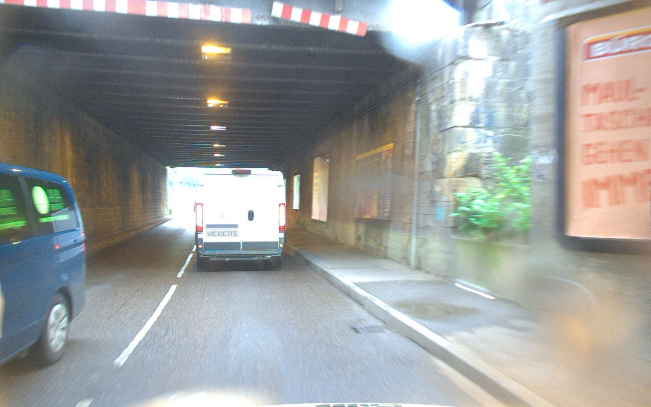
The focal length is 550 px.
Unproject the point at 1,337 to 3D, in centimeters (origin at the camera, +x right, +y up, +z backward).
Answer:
(-247, -98, -411)

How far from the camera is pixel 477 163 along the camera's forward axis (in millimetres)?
9939

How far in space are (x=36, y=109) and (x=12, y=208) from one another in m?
10.9

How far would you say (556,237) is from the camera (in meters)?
7.04

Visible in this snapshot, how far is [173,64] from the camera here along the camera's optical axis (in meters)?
12.7

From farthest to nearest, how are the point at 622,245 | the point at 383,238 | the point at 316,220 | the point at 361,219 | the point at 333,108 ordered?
the point at 316,220 > the point at 333,108 > the point at 361,219 > the point at 383,238 > the point at 622,245

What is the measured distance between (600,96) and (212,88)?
11486 millimetres

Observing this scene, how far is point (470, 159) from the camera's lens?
388 inches

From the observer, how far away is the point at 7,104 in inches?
472

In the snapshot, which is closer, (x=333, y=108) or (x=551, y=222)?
(x=551, y=222)

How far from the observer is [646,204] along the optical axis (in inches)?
247

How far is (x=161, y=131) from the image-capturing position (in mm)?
24144

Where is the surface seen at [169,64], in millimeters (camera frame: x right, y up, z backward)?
(-3734, 2994, -12697)

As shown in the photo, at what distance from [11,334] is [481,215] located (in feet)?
25.0

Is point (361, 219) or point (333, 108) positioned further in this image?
point (333, 108)

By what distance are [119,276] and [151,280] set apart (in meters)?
1.12

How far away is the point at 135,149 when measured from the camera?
3013 centimetres

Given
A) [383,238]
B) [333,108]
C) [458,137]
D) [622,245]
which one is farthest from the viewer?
[333,108]

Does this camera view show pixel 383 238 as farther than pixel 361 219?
No

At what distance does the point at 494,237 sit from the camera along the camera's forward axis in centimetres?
893

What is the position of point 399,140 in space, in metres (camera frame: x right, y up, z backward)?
(1.63, 1.36, -13.08)

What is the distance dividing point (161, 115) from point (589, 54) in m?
16.2

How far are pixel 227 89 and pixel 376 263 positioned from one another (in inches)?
264
